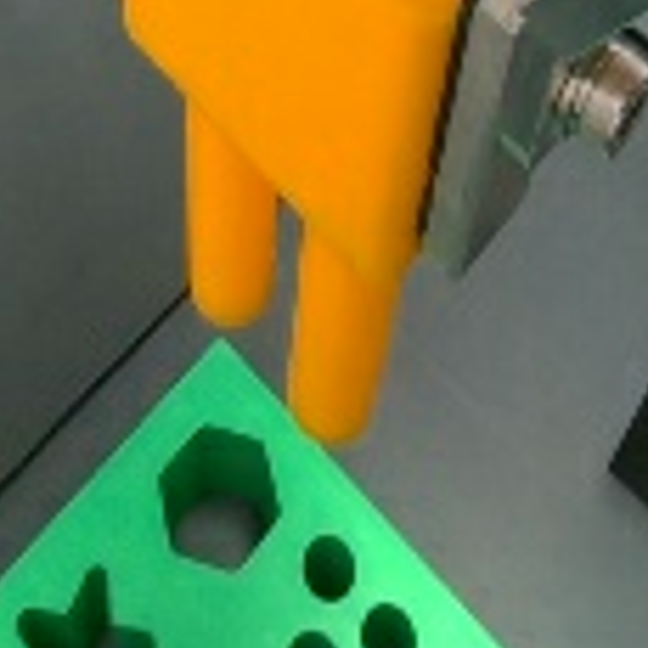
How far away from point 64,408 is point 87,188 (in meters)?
0.084

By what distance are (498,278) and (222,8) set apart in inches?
15.37

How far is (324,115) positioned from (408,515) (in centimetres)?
33.0

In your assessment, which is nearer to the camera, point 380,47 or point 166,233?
point 380,47

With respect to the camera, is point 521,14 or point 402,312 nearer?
point 521,14

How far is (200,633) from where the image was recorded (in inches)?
14.00

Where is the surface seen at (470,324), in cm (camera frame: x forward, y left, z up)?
(49.1, -7.9, 0.1)

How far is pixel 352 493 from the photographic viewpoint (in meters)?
0.388

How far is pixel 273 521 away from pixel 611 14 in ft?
1.060

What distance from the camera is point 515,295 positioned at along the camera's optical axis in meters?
0.502

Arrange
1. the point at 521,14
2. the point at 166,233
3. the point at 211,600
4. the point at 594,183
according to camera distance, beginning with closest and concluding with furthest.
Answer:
the point at 521,14
the point at 211,600
the point at 166,233
the point at 594,183

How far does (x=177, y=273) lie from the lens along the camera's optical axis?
47.4 centimetres

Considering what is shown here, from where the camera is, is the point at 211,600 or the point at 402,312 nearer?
the point at 211,600

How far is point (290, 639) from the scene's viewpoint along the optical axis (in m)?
0.358

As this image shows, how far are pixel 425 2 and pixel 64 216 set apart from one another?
1.171 feet

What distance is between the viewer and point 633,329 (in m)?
0.499

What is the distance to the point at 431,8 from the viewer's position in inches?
4.16

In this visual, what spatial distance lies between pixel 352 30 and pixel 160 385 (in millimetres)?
362

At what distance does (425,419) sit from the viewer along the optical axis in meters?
0.464

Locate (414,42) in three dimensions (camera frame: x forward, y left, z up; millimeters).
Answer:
(107, -11, 26)

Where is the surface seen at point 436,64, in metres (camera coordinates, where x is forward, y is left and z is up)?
(0.110, -0.014, 0.024)

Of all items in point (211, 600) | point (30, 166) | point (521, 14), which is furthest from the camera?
point (30, 166)

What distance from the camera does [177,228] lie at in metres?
0.472
